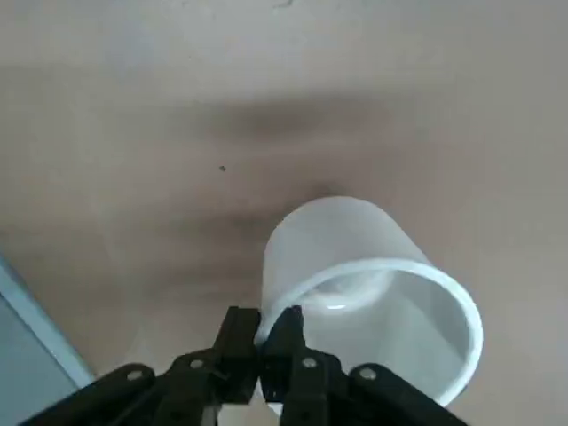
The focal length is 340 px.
### please estimate depth for the point at column 22, row 245
Use a full sentence.
The point at column 22, row 245 appears at a camera distance of 302 mm.

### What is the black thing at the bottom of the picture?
It is the gripper, with its two jaws close together.

### I'd like the distance from the camera to the point at column 399, row 152. Use a full sentence.
The point at column 399, row 152 has a depth from the camera of 287 mm.

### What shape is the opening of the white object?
The opening is round.

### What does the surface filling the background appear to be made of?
Possibly wood or a wood-look laminate

### Is distance camera to the point at column 208, row 136 smaller than 500 mm?
Yes

### I need to know which of the point at column 106, row 100 and the cup seen at column 372, row 284 is farther from the camera. Use a full sentence.
Of the point at column 106, row 100 and the cup seen at column 372, row 284, the one with the larger depth is the point at column 106, row 100.

